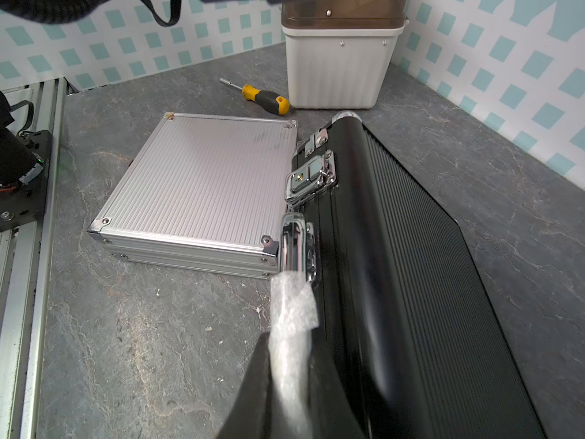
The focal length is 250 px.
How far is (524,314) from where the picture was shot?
0.903 ft

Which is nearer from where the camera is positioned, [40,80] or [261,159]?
[261,159]

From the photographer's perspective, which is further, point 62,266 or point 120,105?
point 120,105

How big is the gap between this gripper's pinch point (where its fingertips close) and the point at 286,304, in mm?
27

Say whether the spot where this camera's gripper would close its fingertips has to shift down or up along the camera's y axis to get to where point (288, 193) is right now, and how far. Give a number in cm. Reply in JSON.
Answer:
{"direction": "up", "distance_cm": 6.6}

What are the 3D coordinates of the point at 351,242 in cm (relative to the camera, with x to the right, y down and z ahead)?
(3.0, 1.1, 12.6)

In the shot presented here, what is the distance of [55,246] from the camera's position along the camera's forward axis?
1.025ft

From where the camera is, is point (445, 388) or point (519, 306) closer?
point (445, 388)

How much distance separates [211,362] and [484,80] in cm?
61.9

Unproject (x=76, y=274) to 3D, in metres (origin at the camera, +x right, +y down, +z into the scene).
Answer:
(-0.264, 0.063, 0.293)

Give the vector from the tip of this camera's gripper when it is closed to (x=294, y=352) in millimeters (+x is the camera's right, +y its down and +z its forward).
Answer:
(3, -12, -23)

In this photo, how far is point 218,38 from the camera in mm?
633

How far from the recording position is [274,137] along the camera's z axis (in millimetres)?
333

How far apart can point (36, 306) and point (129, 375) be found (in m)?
0.145

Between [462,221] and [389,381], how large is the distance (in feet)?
1.043

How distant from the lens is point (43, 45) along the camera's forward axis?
1.596ft

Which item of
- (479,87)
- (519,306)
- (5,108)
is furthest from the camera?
(479,87)

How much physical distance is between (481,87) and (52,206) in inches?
29.70

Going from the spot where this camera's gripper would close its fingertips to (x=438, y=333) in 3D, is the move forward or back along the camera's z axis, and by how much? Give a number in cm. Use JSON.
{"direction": "forward", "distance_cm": 3.0}

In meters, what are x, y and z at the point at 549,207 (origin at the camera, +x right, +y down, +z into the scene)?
(0.358, -0.015, 0.353)

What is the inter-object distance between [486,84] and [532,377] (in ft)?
1.492

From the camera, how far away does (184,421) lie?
0.723 ft

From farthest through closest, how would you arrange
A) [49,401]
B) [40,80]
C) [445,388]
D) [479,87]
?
[40,80], [479,87], [49,401], [445,388]

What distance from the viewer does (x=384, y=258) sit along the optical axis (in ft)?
0.391

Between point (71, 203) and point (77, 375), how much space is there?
0.231 meters

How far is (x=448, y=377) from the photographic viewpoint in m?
0.115

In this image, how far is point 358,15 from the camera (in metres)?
0.348
